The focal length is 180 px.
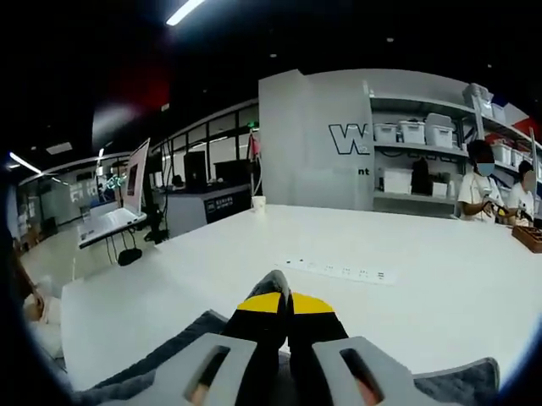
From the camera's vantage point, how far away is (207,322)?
21.5 cm

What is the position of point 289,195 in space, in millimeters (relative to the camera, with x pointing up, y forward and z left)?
(102, 1161, -50)

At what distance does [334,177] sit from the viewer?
3.305 ft

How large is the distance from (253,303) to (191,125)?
17.421ft

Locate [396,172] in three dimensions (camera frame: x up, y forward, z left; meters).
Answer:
(0.452, 1.750, -1.351)

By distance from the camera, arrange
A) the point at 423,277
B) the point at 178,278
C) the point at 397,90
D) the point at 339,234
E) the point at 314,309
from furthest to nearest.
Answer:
the point at 397,90, the point at 339,234, the point at 178,278, the point at 423,277, the point at 314,309

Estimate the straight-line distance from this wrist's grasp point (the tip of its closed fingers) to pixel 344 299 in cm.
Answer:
21.3

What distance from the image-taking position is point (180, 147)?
14.763ft

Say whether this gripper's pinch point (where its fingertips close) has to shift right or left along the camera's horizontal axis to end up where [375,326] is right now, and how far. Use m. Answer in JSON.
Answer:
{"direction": "right", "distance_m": 0.134}

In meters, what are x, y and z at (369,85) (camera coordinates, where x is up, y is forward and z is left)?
(1.823, 1.876, -1.275)

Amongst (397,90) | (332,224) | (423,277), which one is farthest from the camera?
(397,90)

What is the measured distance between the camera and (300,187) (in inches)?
43.94

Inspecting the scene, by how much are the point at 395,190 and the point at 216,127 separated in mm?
4031

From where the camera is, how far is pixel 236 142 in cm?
364.8

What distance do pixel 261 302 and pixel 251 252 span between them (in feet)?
1.38

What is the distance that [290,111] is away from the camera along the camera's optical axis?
2.35 meters

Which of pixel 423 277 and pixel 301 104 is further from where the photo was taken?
pixel 301 104

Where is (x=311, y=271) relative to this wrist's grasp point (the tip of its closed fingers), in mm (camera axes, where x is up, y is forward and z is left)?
(-81, 260, -56)

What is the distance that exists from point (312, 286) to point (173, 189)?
3.22m

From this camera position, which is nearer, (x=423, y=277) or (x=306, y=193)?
(x=423, y=277)

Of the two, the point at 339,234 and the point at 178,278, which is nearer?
the point at 178,278

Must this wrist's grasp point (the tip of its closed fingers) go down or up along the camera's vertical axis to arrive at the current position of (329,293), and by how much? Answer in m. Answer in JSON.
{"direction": "down", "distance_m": 0.100}

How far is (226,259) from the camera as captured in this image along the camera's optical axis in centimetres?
45.7

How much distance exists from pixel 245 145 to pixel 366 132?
247.1 centimetres

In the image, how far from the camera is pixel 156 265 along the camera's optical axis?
40.2cm

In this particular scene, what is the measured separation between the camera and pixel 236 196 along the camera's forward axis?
2527 mm

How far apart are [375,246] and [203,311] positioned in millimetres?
477
